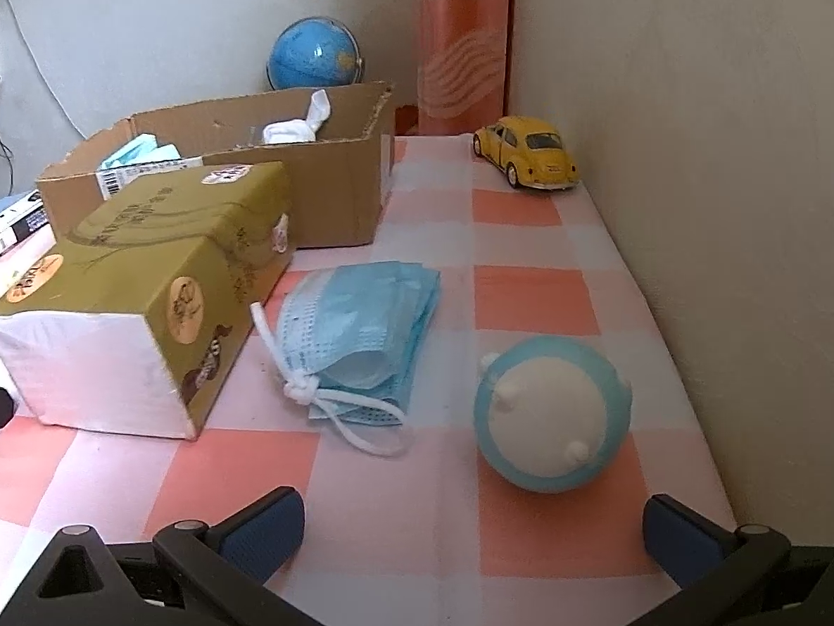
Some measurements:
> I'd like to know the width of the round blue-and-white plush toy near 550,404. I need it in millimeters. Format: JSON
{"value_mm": 44}
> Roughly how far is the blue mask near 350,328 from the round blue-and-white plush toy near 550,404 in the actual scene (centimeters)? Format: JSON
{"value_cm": 7.4}
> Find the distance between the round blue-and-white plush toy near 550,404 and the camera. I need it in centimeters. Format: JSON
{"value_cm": 13.6}
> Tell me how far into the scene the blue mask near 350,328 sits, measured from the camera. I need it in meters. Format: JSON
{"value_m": 0.171}
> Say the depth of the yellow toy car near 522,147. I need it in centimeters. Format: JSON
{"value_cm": 34.4}
